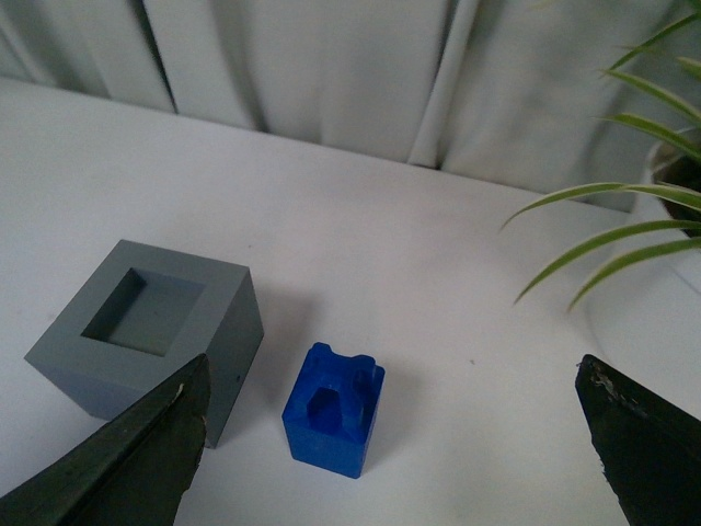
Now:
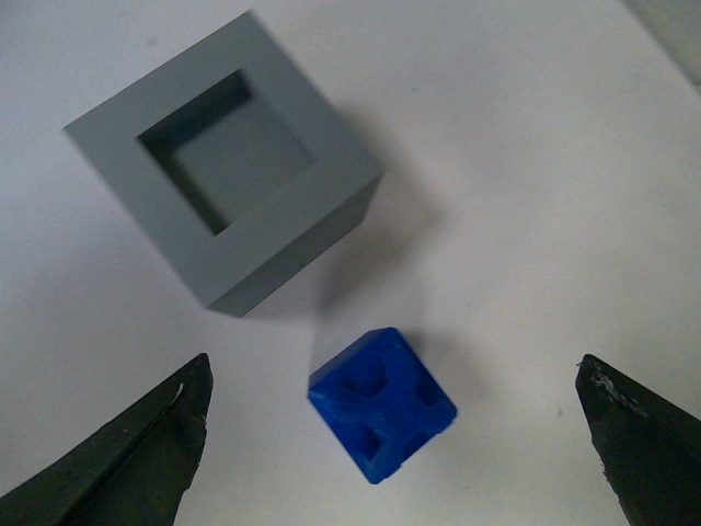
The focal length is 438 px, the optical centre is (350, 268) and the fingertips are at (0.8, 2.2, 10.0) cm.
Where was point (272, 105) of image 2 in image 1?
[161, 275]
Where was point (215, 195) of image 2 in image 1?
[150, 343]
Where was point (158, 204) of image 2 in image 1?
[115, 362]
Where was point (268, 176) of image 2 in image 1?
[180, 315]
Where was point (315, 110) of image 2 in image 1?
[190, 263]
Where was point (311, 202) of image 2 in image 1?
[215, 307]
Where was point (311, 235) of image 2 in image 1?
[228, 332]
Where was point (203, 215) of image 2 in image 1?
[148, 352]
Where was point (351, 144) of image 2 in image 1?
[221, 266]
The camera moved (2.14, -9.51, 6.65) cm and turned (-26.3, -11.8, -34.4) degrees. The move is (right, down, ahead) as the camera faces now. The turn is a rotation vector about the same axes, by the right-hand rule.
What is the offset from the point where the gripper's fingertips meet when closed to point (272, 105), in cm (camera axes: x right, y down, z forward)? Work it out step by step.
In image 1: (161, 275)
Lens distortion: small
Corrected for the turn = (161, 275) rotated by (26.3, 11.8, 34.4) degrees = (331, -19)
Disparity in y = -19 - 105 = -124 px
Pixels from centre = -19 - 268 = -287 px
Depth = (focal length * move down - pixels from centre * move ahead) / disparity = (438 * (-9.51) - (-287) * 6.65) / (-124) = (-4165.38 - (-1908.55)) / (-124) = -2256.83 / (-124) = 18.2 cm
Right of the camera = (x - centre x) * depth / focal length = (272 - 350) * 18.2 / 438 = -3.2 cm
Down from the camera = (y - centre y) * depth / focal length = (105 - 268) * 18.2 / 438 = -6.8 cm
From the fingertips = (right, down, depth) - fingertips = (-3.2, -6.8, 18.2) - (0.8, 2.2, 10.0) = (-4.0, -9.0, 8.2) cm
Between the fingers? no
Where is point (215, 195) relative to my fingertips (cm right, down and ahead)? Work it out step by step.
In image 1: (150, 343)
Lens distortion: small
Corrected for the turn = (150, 343) rotated by (26.3, 11.8, 34.4) degrees = (289, 47)
Disparity in y = 47 - 195 = -148 px
Pixels from centre = 47 - 268 = -221 px
Depth = (focal length * move down - pixels from centre * move ahead) / disparity = (438 * (-9.51) - (-221) * 6.65) / (-148) = (-4165.38 - (-1469.65)) / (-148) = -2695.73 / (-148) = 18.2 cm
Right of the camera = (x - centre x) * depth / focal length = (215 - 350) * 18.2 / 438 = -5.6 cm
Down from the camera = (y - centre y) * depth / focal length = (195 - 268) * 18.2 / 438 = -3.0 cm
From the fingertips = (right, down, depth) - fingertips = (-5.6, -3.0, 18.2) - (0.8, 2.2, 10.0) = (-6.4, -5.2, 8.2) cm
Between the fingers? no
